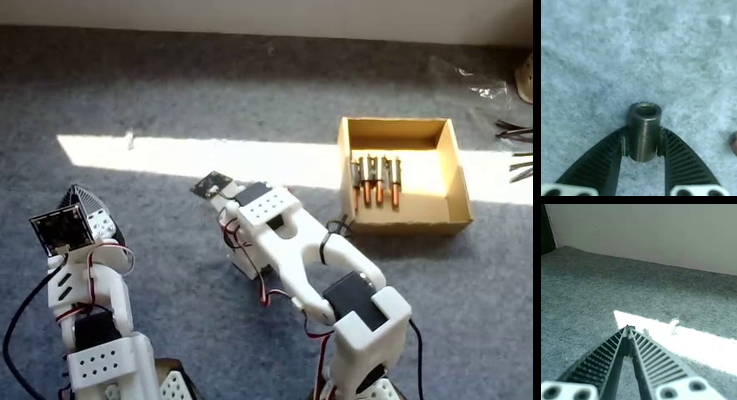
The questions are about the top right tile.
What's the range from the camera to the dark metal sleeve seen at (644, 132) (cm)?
10.1 cm
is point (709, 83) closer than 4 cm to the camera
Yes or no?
no
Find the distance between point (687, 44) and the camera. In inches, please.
3.4 in
